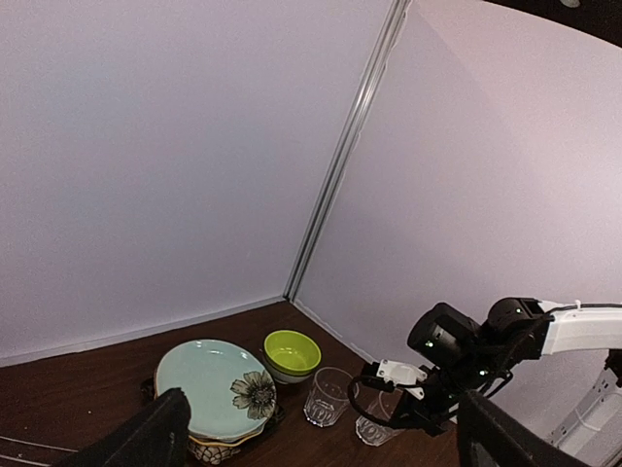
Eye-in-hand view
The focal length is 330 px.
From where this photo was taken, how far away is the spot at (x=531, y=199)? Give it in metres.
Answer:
It's 0.594 m away.
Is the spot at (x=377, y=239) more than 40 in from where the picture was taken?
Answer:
no
